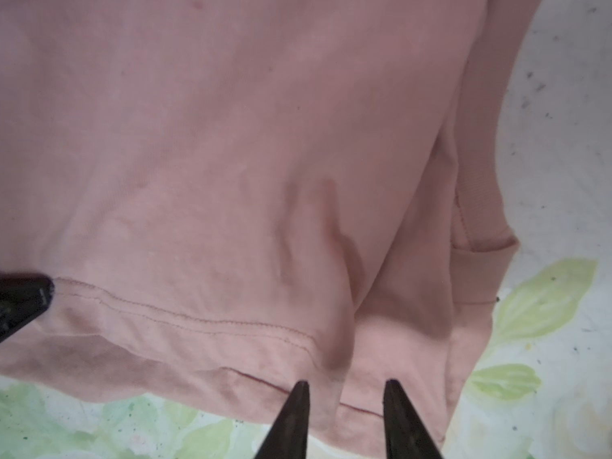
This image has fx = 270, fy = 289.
| the hem near <218, 324> lateral position vs fingertips | 5.8 centimetres to the left. |
| tool tip to the hem near <218, 324> along axis | 3.5 centimetres. |
